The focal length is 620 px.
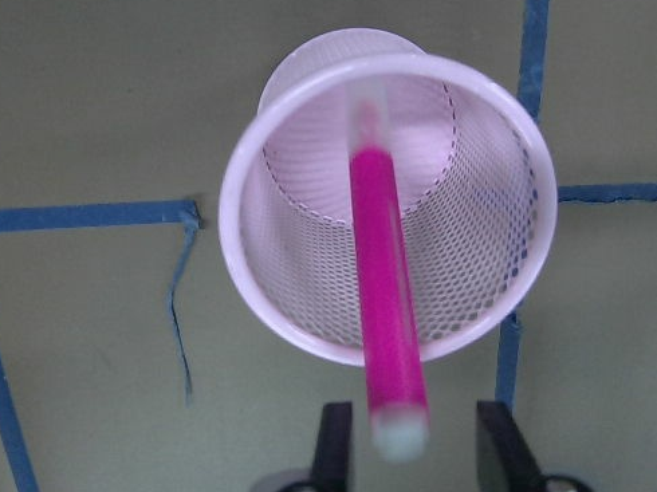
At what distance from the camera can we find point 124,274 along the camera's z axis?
0.276m

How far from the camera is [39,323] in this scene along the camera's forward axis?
28.4 centimetres

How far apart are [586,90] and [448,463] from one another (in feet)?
0.657

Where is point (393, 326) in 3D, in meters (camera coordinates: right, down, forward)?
(0.018, 0.022, 0.170)

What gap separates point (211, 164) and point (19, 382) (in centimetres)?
13.9

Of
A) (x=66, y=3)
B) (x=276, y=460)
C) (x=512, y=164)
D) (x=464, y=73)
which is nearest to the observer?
(x=464, y=73)

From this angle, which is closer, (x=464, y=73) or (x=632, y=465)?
(x=464, y=73)

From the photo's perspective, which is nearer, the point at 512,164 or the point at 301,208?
the point at 512,164

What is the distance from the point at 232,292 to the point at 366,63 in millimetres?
158

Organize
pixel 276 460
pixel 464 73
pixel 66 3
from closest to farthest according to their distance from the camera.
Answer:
pixel 464 73, pixel 66 3, pixel 276 460

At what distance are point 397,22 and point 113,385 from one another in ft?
0.678

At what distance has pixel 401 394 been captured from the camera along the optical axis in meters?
0.159

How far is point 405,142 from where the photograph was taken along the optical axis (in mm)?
249

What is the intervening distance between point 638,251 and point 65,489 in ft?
0.991

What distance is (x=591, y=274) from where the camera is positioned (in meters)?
0.286

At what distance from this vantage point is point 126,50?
0.775ft

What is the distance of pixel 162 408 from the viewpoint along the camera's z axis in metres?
0.306

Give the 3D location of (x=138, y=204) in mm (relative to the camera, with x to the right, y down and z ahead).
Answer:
(-78, -17, 263)

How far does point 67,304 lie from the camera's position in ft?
0.922

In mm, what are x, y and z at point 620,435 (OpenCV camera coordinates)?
(155, 101, 328)

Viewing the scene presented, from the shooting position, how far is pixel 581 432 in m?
0.326

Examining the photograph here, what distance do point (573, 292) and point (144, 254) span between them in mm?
196

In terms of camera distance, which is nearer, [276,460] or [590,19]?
[590,19]
